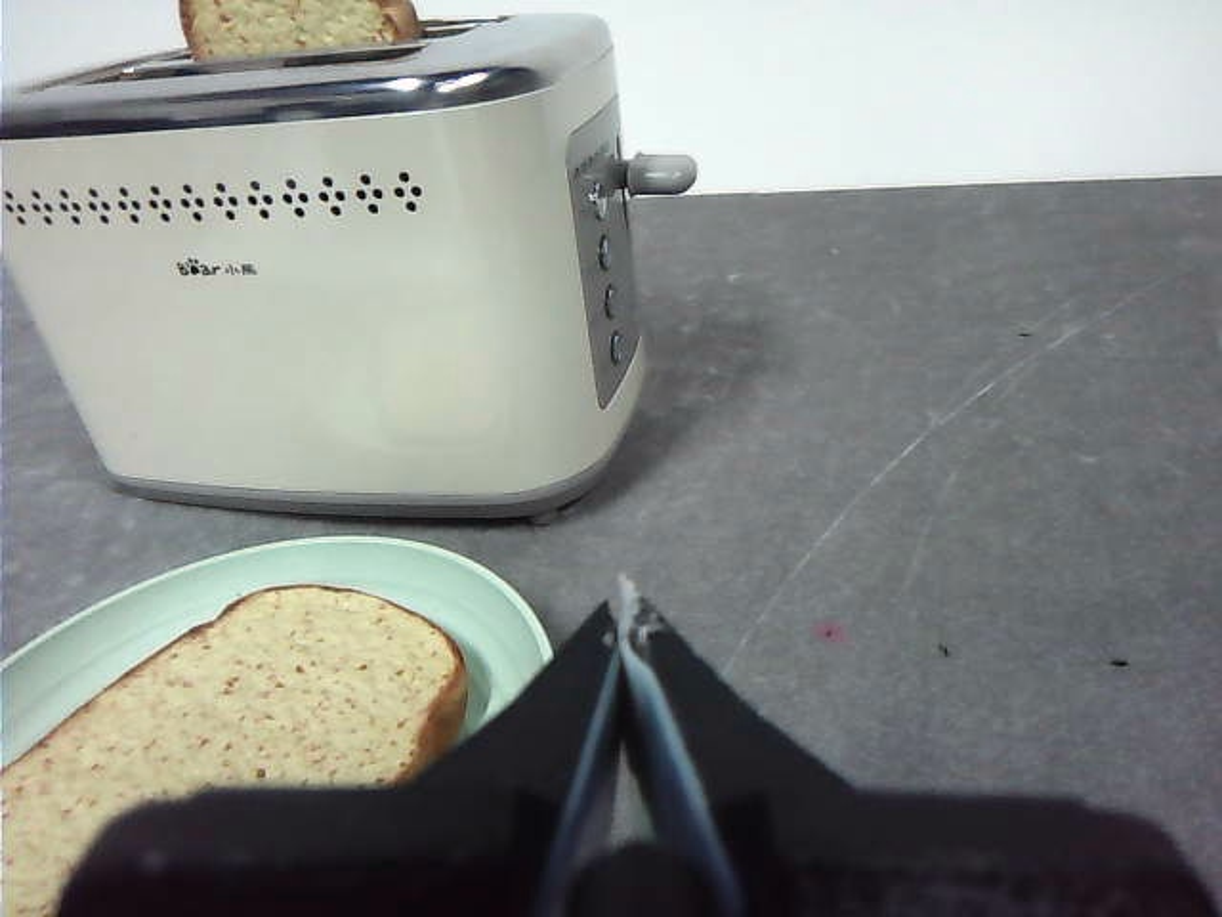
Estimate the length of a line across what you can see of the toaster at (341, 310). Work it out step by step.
Real size ≈ 18.7 cm
Opposite edges: (335, 513), (351, 45)
Size in the image = √((351 − 335)² + (513 − 45)²) = 468 px
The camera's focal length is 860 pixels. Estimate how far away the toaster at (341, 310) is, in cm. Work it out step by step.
Distance = focal length × real size / size in the image = 860 × 18.7 / 468 = 34.4 cm
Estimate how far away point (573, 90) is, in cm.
30.7
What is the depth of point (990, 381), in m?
0.434
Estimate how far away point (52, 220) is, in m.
0.318
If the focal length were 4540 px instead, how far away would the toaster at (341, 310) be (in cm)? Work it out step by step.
Distance = focal length × real size / size in the image = 4540 × 18.7 / 468 = 181.4 cm
